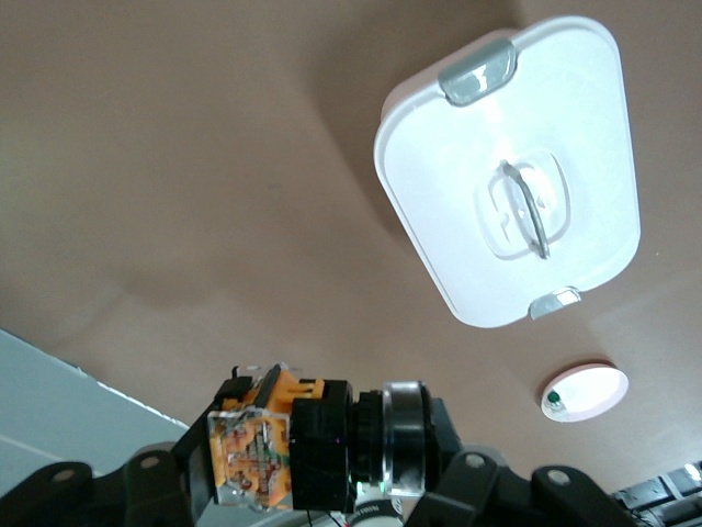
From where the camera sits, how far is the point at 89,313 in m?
0.675

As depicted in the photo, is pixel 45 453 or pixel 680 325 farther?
pixel 45 453

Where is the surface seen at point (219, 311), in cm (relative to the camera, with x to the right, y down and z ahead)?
(-22.0, 7.0, 69.3)

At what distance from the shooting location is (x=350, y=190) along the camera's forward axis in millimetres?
587

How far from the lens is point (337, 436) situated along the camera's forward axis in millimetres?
118

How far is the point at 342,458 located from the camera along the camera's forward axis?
118mm

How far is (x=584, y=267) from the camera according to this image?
499 millimetres

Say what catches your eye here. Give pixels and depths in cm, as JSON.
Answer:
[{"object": "orange switch", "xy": [258, 445], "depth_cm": 12.1}]

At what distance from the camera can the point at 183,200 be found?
1.886ft

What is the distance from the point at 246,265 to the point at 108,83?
0.944ft

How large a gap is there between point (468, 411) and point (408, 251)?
0.451 m

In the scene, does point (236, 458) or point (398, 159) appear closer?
point (236, 458)

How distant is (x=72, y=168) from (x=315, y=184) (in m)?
0.309

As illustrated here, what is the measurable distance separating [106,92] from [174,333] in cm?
38.6

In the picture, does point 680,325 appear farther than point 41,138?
Yes

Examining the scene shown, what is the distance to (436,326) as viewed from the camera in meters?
0.753

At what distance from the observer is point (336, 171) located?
56.9cm

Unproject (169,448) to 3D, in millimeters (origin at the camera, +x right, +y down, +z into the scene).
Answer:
(-52, 51, 119)
